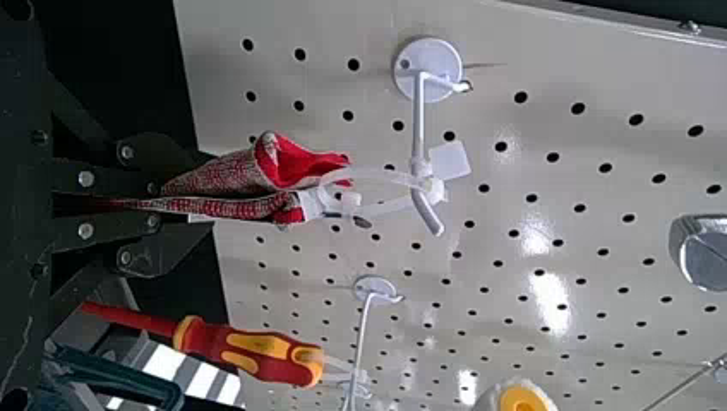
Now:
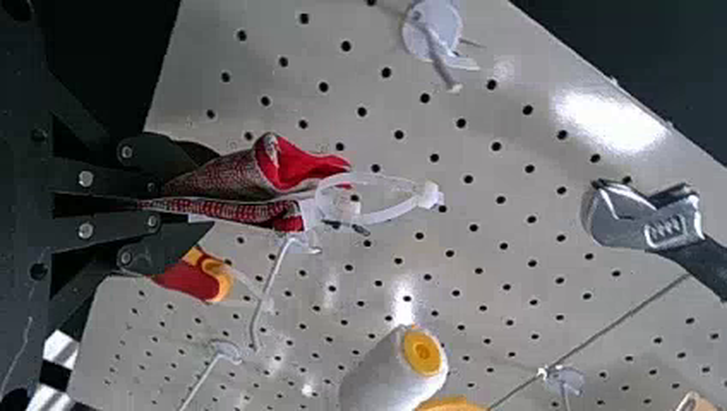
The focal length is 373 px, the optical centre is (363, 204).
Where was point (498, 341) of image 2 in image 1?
[633, 344]
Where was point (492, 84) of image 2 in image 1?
[522, 96]
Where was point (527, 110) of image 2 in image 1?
[577, 109]
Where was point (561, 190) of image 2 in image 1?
[658, 179]
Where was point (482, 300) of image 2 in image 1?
[597, 308]
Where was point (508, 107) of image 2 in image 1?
[552, 112]
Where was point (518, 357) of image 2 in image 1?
[667, 355]
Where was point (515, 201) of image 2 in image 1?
[597, 204]
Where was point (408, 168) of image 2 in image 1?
[460, 205]
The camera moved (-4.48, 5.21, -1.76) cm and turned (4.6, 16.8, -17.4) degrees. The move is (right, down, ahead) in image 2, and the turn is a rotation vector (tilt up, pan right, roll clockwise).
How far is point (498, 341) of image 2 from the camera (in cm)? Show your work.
Match in image 1: (633, 344)
Lens distortion: small
Corrected for the turn = (633, 344) rotated by (-4.6, -16.8, 17.4) degrees = (450, 411)
Parallax in y = 411 - 341 = 70 px
Pixels from centre = 411 - 204 = 207 px
Depth = (focal length * move down - pixels from centre * move ahead) / parallax = (373 * 5.21 - 207 * (-1.76)) / 70 = (1943.33 - (-364.32)) / 70 = 2307.65 / 70 = 33.0 cm
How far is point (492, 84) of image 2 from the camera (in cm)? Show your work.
Match in image 1: (522, 96)
Lens distortion: small
Corrected for the turn = (522, 96) rotated by (-4.6, -16.8, 17.4) degrees = (422, 167)
Parallax in y = 167 - 84 = 83 px
Pixels from centre = 167 - 204 = -37 px
Depth = (focal length * move down - pixels from centre * move ahead) / parallax = (373 * 5.21 - (-37) * (-1.76)) / 83 = (1943.33 - 65.12) / 83 = 1878.21 / 83 = 22.6 cm
